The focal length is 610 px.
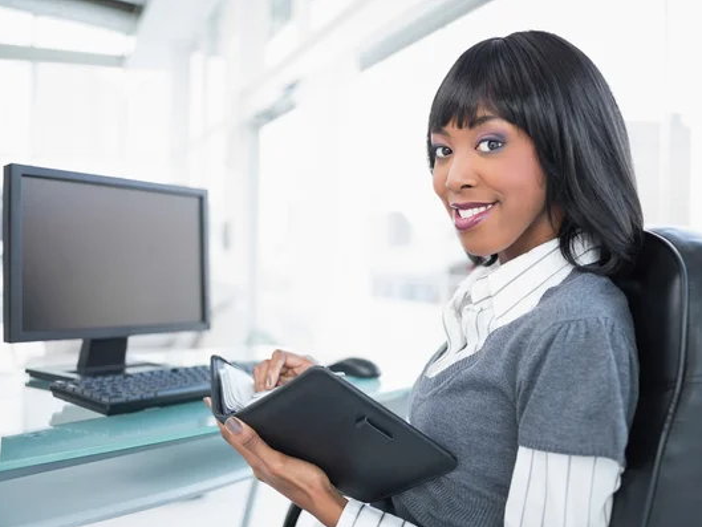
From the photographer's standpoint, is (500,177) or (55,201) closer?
(500,177)

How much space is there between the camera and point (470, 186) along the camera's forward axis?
32.4 inches

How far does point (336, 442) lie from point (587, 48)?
1.14 metres

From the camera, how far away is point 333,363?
1500 millimetres

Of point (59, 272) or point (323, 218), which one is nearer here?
point (59, 272)

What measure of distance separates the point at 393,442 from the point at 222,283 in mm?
3125

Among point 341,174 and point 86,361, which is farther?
point 341,174

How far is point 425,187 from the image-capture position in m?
2.11

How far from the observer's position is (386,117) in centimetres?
236

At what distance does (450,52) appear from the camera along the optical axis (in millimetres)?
1964

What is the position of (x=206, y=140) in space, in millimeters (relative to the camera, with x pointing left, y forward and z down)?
(1187, 5003, -1014)

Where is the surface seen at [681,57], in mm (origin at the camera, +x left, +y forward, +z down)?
(-678, 1227, -422)

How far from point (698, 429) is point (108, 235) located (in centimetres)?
120

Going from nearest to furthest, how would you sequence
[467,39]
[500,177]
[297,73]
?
[500,177]
[467,39]
[297,73]

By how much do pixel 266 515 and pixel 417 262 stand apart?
1.06 m

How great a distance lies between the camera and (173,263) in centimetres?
149

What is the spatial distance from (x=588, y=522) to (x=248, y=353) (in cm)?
133

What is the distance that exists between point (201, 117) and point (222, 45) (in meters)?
0.79

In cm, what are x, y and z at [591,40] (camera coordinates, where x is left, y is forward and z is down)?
(-57, 142, -53)

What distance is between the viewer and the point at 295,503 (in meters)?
0.96

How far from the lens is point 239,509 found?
2112 mm

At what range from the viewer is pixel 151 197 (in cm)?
146

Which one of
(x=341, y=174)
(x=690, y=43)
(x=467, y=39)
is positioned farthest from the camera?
(x=341, y=174)
